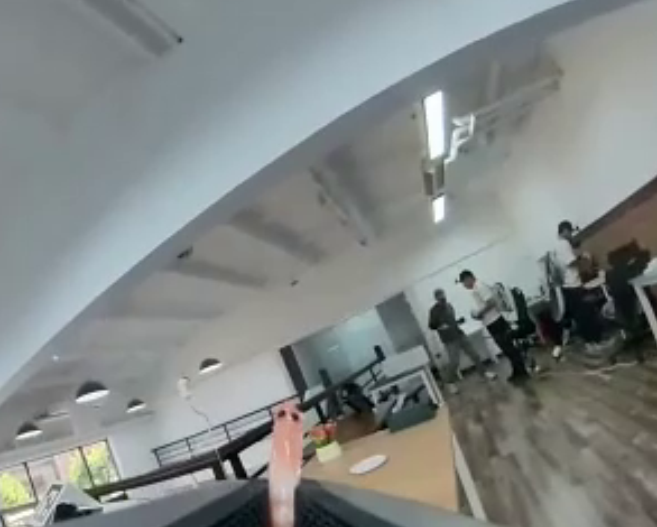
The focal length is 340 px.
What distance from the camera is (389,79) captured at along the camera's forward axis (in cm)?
145.4

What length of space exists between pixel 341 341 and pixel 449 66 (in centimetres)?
685.4

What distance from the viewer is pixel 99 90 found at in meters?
2.08

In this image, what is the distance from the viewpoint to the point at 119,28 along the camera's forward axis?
1.65 meters

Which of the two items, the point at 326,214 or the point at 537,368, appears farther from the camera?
the point at 326,214

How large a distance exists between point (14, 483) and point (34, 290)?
6.39 m

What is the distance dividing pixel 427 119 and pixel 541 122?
6.334 ft

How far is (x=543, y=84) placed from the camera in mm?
3131

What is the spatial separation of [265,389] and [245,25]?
282.54 inches

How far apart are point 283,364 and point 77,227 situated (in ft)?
20.06

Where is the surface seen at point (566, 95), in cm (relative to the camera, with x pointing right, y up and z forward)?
(254.4, 185.2, 316.7)

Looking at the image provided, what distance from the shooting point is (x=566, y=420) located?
91.35 inches

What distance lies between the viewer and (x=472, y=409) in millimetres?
3875

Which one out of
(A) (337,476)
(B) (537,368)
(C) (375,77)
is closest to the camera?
(A) (337,476)

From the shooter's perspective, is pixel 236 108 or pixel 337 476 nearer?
pixel 337 476

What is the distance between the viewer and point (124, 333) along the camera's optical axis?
582.8 centimetres

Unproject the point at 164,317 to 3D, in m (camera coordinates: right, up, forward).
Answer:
(-3.388, -1.057, 6.388)

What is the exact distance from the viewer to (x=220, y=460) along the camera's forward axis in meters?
1.46

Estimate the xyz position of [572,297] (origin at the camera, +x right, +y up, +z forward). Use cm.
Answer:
(307.4, -32.6, 380.6)

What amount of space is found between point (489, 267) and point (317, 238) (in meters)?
3.42

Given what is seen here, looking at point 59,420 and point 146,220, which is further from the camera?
point 59,420

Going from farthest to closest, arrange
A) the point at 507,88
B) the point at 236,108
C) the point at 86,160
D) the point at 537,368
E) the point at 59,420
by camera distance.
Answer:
the point at 59,420 > the point at 537,368 > the point at 507,88 > the point at 86,160 > the point at 236,108

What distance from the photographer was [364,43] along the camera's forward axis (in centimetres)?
152.7
